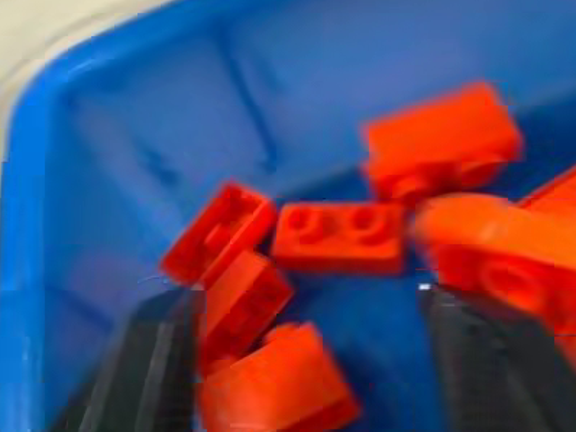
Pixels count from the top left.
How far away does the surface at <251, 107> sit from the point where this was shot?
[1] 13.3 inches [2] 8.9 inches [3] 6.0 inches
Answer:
3
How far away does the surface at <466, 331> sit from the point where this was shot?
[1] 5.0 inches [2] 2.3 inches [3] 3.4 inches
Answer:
3
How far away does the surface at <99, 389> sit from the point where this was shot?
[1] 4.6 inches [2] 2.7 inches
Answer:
2
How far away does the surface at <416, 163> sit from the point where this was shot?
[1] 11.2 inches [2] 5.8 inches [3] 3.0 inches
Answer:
2
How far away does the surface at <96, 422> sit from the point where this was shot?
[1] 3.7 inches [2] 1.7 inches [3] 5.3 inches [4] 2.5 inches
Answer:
4
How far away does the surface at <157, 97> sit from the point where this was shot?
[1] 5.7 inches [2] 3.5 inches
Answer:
1
